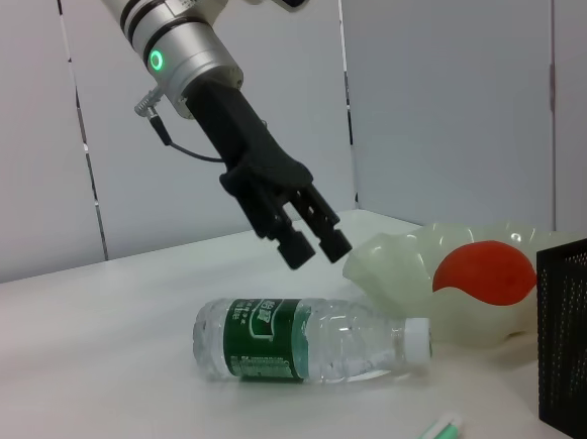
How far into the scene is the point at <165, 272>, counting from the camera?
79.0 cm
Looking at this photo, what's the depth of the point at <409, 292>?
59.8 cm
How far from the camera would you say the point at <467, 138> is?
74.9 cm
From this vantage point, how far off is the point at <217, 234>?
95.9 cm
Can you tell me which is farther away, the point at <335, 153> or the point at <285, 306>?
The point at <335, 153>
distance camera the point at <398, 327>
44.7 cm
Give the 3D distance separating the point at <398, 327> and the point at <285, 306>.
8.6 cm
